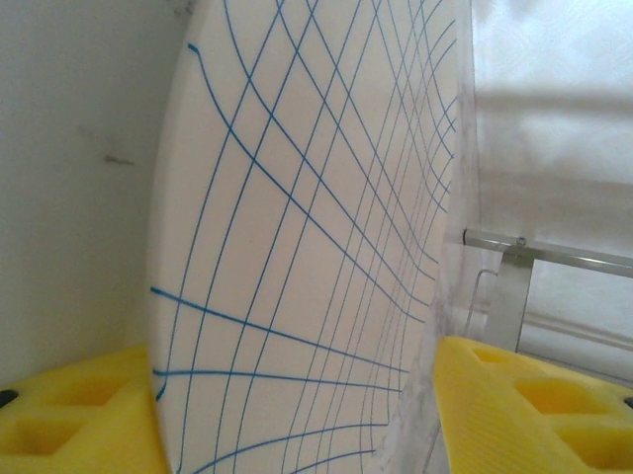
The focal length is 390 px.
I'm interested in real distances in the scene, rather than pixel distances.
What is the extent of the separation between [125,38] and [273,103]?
0.047 m

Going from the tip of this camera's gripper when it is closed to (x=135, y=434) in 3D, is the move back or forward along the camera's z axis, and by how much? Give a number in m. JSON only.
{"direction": "back", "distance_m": 0.031}

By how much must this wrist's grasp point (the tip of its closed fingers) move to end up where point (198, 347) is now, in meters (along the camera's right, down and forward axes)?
(-0.030, -0.001, 0.002)

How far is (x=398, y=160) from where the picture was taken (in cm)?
21.2

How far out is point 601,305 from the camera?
0.555 meters

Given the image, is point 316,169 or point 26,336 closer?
point 26,336

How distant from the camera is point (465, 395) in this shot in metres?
0.077

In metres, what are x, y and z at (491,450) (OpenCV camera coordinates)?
(0.030, 0.037, 0.066)

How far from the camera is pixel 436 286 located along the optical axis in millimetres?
347

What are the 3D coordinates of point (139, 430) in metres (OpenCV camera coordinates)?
(-0.030, 0.033, 0.065)

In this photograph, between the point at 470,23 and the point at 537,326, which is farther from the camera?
the point at 537,326

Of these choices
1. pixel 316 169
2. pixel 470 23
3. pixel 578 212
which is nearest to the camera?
pixel 316 169

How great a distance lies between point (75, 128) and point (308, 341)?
11.6cm

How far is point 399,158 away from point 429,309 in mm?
174

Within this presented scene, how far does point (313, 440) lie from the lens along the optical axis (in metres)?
0.180

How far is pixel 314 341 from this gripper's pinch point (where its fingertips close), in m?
0.068

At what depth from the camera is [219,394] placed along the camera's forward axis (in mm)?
110

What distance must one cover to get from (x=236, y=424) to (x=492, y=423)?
82 millimetres

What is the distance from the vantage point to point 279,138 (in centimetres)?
11.9

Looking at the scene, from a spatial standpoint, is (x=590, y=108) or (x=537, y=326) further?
(x=537, y=326)

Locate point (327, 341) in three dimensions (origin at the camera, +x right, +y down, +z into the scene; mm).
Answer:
(6, 48, 175)

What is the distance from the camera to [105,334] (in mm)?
81

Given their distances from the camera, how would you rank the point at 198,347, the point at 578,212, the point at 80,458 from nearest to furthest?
1. the point at 80,458
2. the point at 198,347
3. the point at 578,212

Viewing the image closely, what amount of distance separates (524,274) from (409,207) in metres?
0.225

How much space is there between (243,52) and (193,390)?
85mm

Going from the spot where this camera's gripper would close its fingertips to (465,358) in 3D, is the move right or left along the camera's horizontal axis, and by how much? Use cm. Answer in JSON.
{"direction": "right", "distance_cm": 3.0}

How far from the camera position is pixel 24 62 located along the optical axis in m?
0.061
